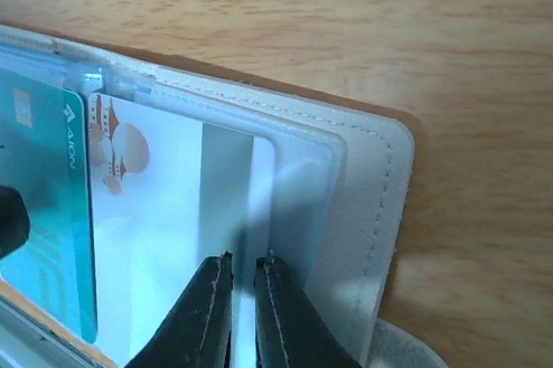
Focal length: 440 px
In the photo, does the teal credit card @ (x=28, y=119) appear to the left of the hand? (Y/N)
Y

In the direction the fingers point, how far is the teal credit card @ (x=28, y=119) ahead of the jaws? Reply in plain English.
The approach depth from the fingertips to the teal credit card @ (x=28, y=119) is about 4.5 cm.

